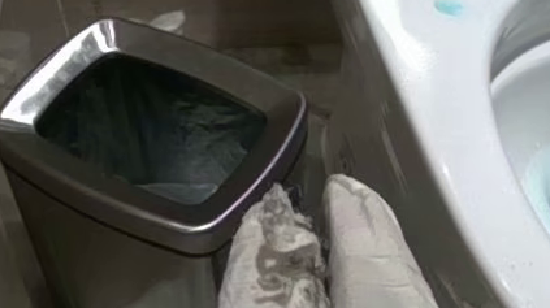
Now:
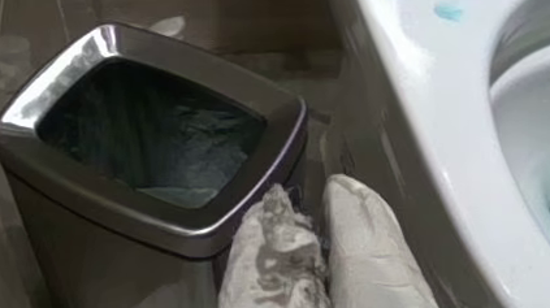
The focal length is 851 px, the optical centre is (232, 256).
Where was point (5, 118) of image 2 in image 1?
[4, 114]
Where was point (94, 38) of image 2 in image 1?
[93, 33]
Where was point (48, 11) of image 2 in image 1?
[47, 5]
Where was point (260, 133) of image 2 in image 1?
[260, 128]
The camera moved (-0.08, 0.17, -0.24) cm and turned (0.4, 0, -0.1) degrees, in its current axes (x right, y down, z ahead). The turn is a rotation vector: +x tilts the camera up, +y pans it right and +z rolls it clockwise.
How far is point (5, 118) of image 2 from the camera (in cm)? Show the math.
Match in image 1: (4, 114)
Lens distortion: small
Without the rotation = (4, 114) rotated by (-0.4, 0, 0.1) degrees = (5, 120)
Parallax in y = 120 - 118 = 2 px, too small to triangulate
Depth by eye ~ 70.7 cm
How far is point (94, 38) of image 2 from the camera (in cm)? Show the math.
Match in image 1: (93, 33)
Lens distortion: small
Without the rotation = (93, 33) rotated by (-0.4, 0, 0.1) degrees = (94, 39)
Parallax in y = 39 - 38 = 1 px, too small to triangulate
Depth by eye ~ 76.5 cm
